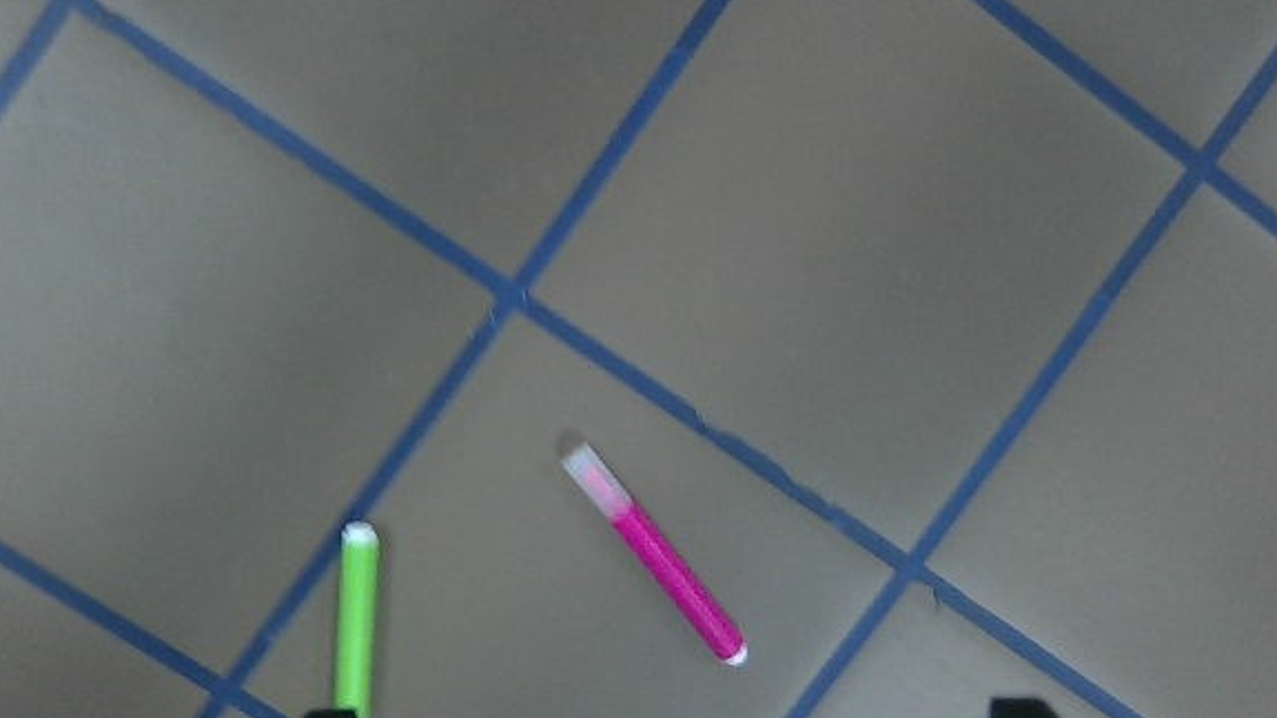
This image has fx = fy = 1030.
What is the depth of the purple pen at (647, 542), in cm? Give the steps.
Real span: about 13.6 cm
Edges: (572, 449), (743, 661)
Span in the image = sqrt((743 - 572)^2 + (661 - 449)^2) = 272 px
Depth = focal length * real span / span in the image = 1030 * 13.6 / 272 = 51.5 cm
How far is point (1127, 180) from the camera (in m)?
0.488
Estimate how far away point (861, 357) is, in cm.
49.4
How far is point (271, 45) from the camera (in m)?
0.462
